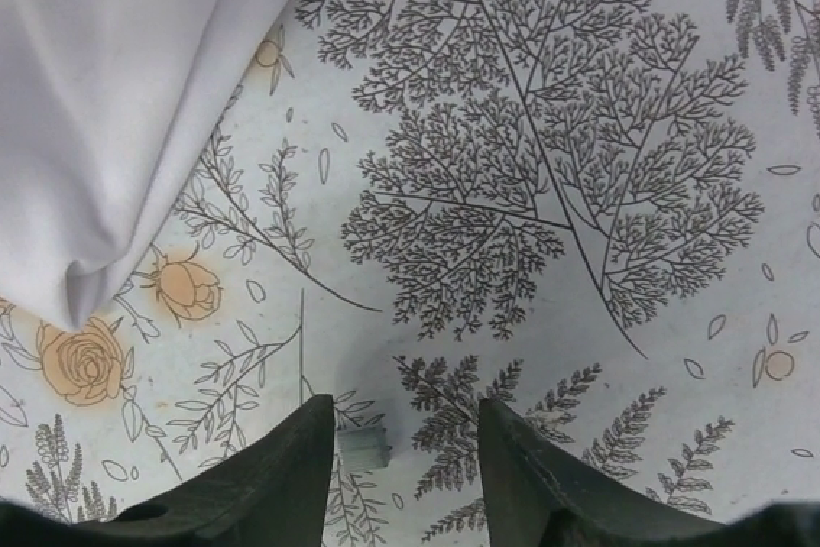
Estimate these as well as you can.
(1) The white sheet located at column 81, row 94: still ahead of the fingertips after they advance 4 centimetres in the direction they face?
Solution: yes
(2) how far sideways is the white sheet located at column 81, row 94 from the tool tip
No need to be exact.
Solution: left: 8 centimetres
